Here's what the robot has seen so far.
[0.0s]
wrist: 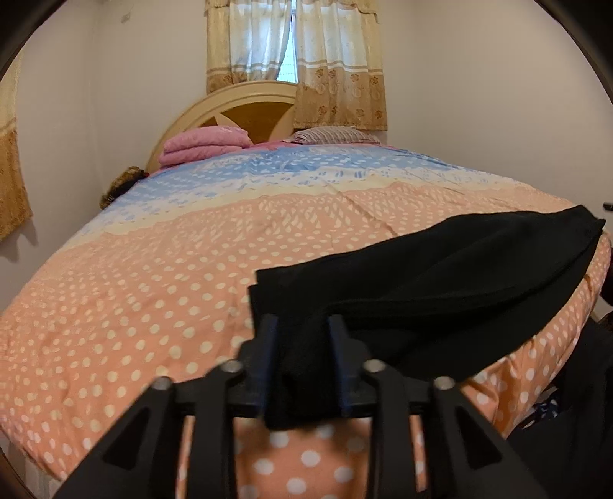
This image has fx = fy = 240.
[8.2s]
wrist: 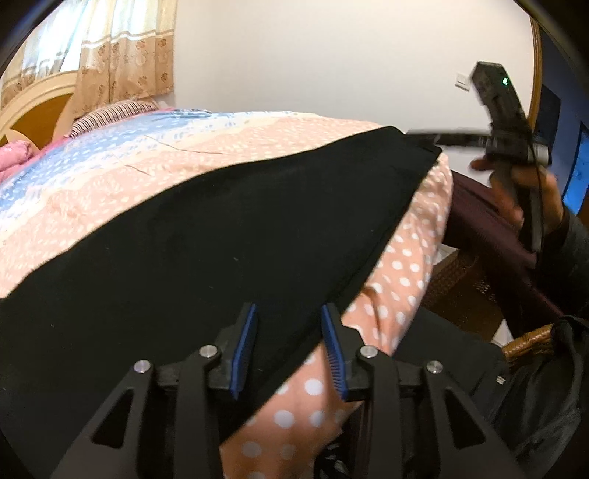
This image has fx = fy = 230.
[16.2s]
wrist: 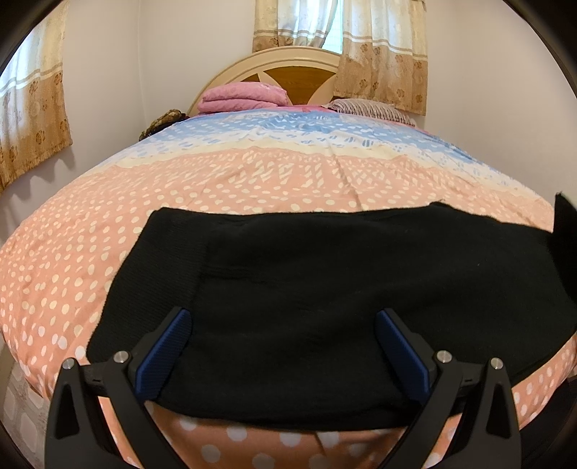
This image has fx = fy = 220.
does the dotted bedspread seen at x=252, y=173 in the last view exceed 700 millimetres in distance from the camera No.
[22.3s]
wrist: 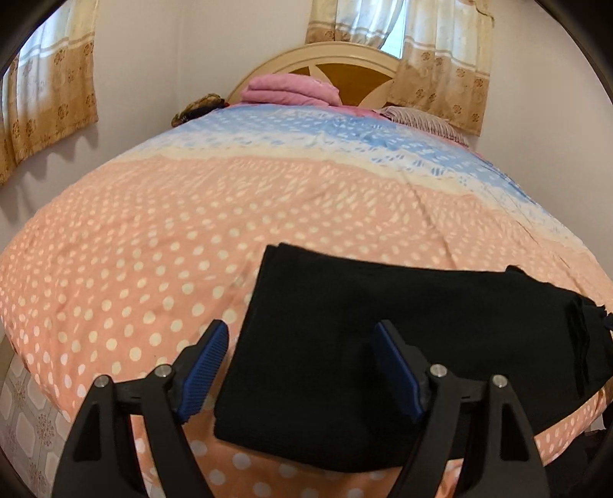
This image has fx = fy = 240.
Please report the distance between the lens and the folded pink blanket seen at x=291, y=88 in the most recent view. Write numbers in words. One thousand one hundred nine millimetres.
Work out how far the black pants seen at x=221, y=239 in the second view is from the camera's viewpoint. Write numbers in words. One hundred forty-nine millimetres.
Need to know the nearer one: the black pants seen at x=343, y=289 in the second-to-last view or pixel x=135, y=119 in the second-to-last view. The black pants seen at x=343, y=289 in the second-to-last view.
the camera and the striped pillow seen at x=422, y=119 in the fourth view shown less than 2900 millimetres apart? Yes.
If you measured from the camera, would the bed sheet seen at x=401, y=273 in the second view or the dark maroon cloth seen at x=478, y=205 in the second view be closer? The bed sheet.
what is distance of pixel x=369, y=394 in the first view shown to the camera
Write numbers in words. Sixty-two millimetres.
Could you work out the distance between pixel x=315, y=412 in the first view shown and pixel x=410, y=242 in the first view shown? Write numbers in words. One hundred sixty-three millimetres.
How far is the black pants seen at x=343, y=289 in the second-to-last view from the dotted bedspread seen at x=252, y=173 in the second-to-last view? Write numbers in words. Two hundred twenty-nine millimetres.
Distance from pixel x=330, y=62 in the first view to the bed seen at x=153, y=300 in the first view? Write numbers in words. Two thousand sixty-seven millimetres.
